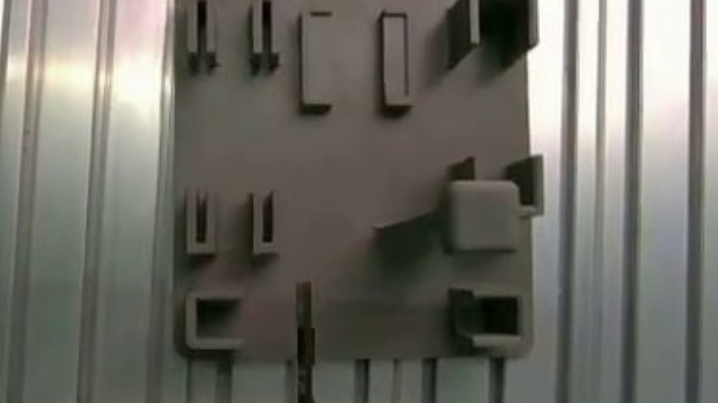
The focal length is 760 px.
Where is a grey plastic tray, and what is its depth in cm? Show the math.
Position in the image: (352, 119)
Edges: (175, 172), (540, 172)
Apparent size = 540 − 175 = 365 px
Real size ≈ 20.0 cm
Depth = focal length × real size / apparent size = 760 × 20.0 / 365 = 41.6 cm
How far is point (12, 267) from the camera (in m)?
0.434
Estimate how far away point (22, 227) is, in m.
0.436
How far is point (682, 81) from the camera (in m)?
0.460
